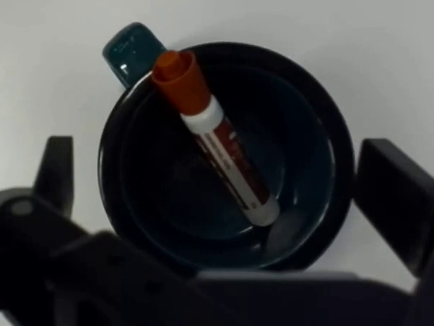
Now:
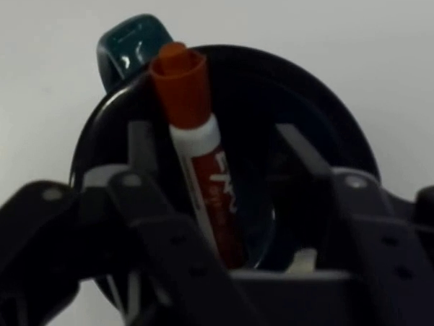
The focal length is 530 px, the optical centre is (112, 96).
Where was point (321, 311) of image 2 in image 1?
on the gripper
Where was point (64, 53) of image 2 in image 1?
[66, 56]
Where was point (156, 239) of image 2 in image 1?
on the gripper
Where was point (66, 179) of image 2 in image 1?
[95, 162]
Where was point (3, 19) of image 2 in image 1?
[7, 39]
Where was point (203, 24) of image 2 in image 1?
out of view
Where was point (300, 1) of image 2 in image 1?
out of view
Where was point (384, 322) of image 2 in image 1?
on the gripper
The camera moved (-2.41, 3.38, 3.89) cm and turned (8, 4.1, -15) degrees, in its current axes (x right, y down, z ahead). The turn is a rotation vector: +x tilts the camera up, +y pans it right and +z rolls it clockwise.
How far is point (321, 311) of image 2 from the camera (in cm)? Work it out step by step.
In image 1: it moves with the camera, so can't triangulate
Estimated depth ≈ 8.8 cm
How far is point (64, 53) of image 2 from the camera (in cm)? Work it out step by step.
In image 1: (66, 56)
Lens distortion: small
Without the rotation = (66, 56) rotated by (-8, -4.1, 15) degrees = (30, 114)
Shift in y = 114 − 53 = 61 px
Pixels from centre = 114 − 96 = 18 px
Depth = (focal length × move down − pixels from centre × move ahead) / shift = (530 × 3.38 − 18 × 3.89) / 61 = (1791.4 − 70.02) / 61 = 1721.38 / 61 = 28.2 cm
